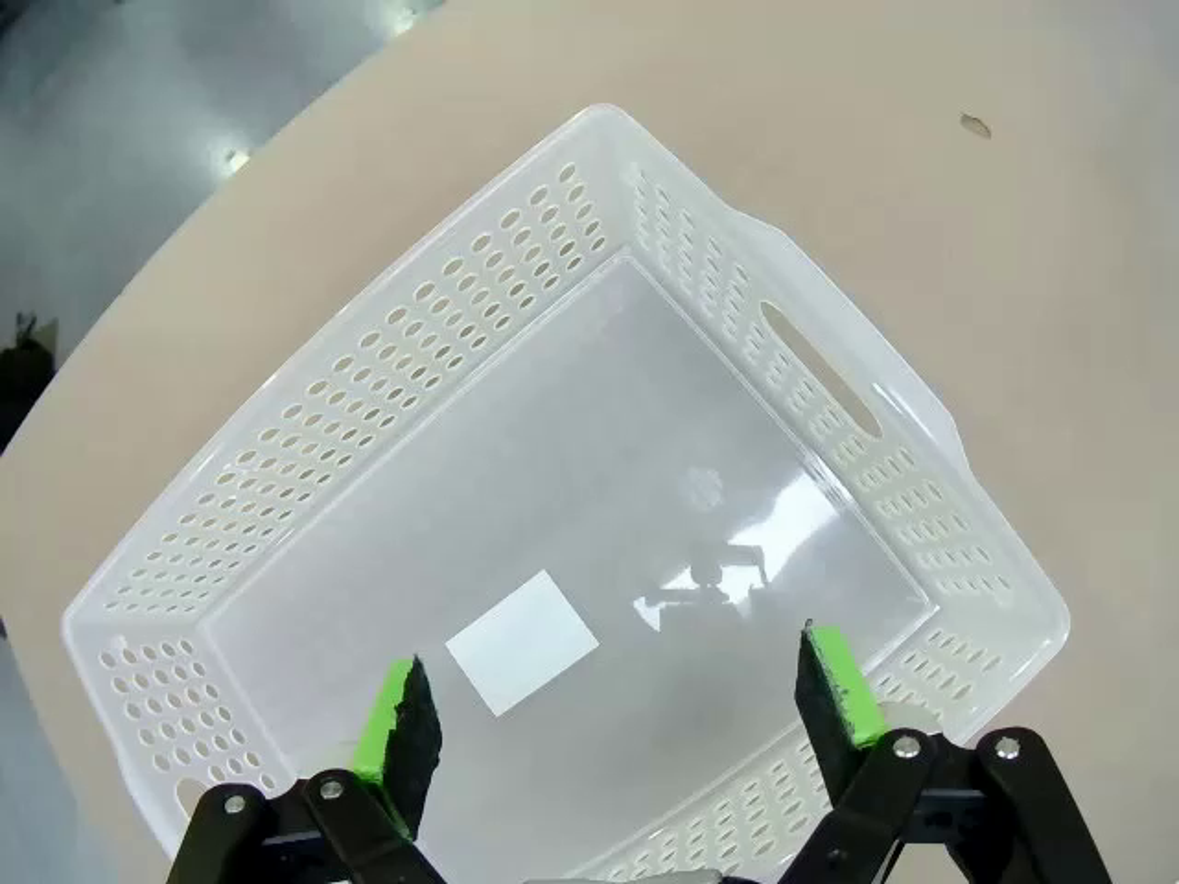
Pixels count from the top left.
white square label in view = Y
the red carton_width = can't see any red carton
